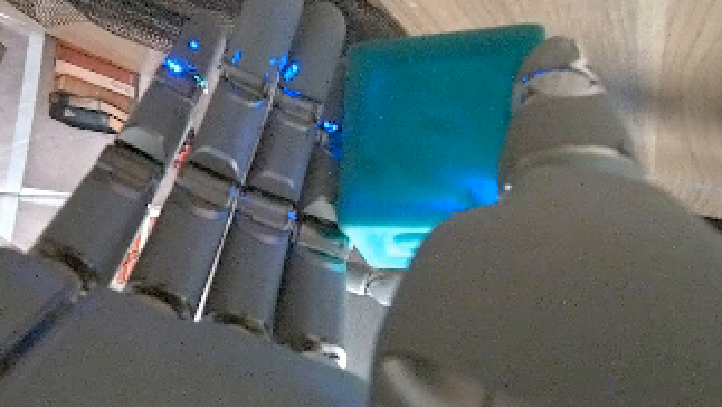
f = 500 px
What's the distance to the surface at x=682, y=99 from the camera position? 365 mm
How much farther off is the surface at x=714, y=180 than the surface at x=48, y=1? 196 mm
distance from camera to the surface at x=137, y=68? 642 mm
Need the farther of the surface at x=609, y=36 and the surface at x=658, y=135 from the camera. the surface at x=658, y=135
